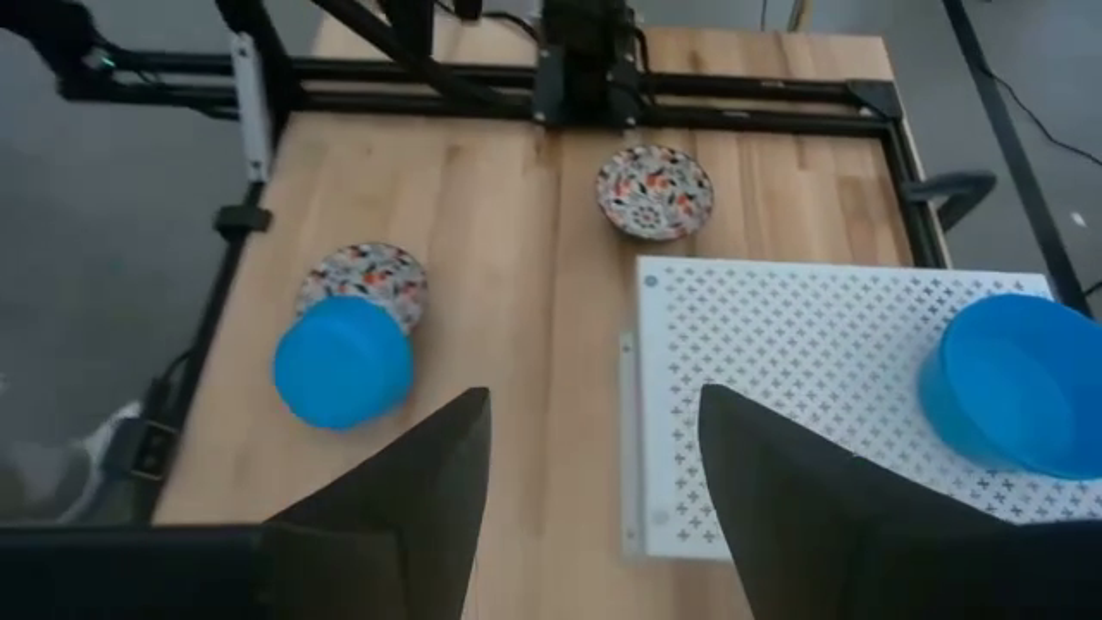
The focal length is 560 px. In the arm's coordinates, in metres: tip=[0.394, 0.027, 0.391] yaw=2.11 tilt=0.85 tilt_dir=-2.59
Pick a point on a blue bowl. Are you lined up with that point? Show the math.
Blue bowl: at (1011, 369)
Going straight down, the gripper lands at: (560, 562)
Gap right in the image ~ 0.315 m
Gap up in the image ~ 0.115 m
Image right, in the arm's axes = (cos(yaw), sin(yaw)) = (cos(2.11), sin(2.11)) = (-0.513, 0.858)
Image up, in the arm's axes = (-sin(yaw), cos(yaw)) = (-0.858, -0.513)
Move = gap right * image right + gap up * image up = 0.315 * (-0.513, 0.858) + 0.115 * (-0.858, -0.513) = (-0.260, 0.211) m
New position = tip + move = (0.394, 0.027) + (-0.260, 0.211) = (0.134, 0.238) m
Length of the move = sqrt((-0.260)**2 + 0.211**2) = 0.335 m
Lined up (within 0.02 m)? 0.335 >= 0.02, so no
